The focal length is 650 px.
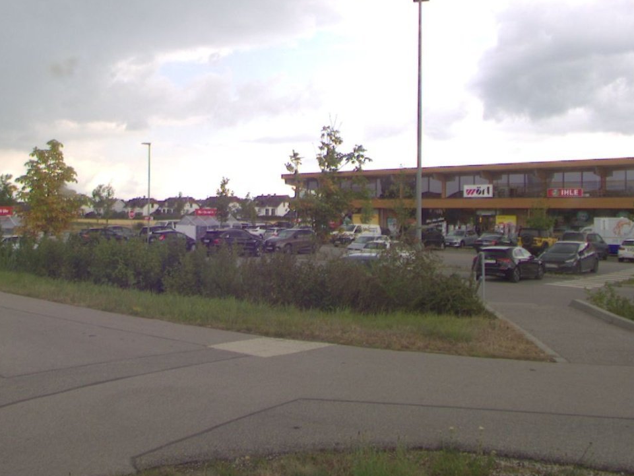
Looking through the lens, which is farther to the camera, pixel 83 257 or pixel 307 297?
pixel 83 257

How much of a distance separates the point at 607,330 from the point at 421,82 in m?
9.17

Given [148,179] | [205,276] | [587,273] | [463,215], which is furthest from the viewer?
[463,215]

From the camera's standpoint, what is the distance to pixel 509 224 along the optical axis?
226ft

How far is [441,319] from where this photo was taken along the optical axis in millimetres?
9469

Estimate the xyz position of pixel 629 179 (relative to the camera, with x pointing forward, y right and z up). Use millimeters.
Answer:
(68958, 30196, 5620)

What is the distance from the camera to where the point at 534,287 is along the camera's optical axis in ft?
88.0

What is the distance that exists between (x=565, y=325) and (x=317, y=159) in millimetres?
6618

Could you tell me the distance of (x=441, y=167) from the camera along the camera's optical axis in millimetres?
78609

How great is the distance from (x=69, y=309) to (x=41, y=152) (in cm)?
1557

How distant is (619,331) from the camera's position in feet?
32.9

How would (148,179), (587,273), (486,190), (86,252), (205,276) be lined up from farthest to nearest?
(486,190)
(148,179)
(587,273)
(86,252)
(205,276)

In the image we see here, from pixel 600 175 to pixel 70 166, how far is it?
5889cm

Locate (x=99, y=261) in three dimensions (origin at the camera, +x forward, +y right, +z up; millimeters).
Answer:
(16578, -5754, -605)

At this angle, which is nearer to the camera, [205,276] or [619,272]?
[205,276]

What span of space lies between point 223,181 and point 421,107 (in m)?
29.9

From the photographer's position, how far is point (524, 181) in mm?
75368

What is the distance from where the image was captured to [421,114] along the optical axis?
57.6ft

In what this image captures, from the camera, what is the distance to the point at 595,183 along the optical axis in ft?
232

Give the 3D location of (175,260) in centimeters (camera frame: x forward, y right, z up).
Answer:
(1684, -374, -57)

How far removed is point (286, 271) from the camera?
12.4m

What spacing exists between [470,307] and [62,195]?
17496 mm

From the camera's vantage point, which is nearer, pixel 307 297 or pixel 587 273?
pixel 307 297
